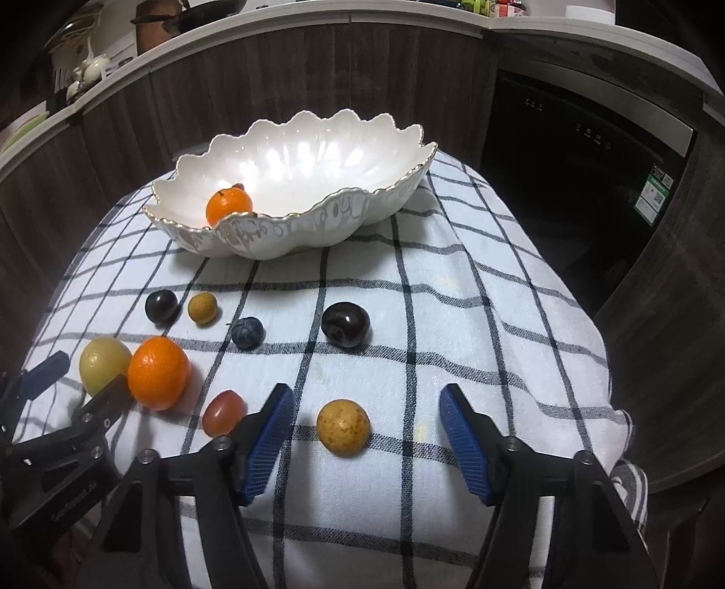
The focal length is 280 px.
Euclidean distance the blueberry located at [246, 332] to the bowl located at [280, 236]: 6 cm.
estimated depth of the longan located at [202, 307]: 17 cm.
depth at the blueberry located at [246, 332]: 16 cm.
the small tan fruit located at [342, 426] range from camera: 12 cm.
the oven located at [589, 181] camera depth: 33 cm.
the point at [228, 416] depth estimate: 13 cm.
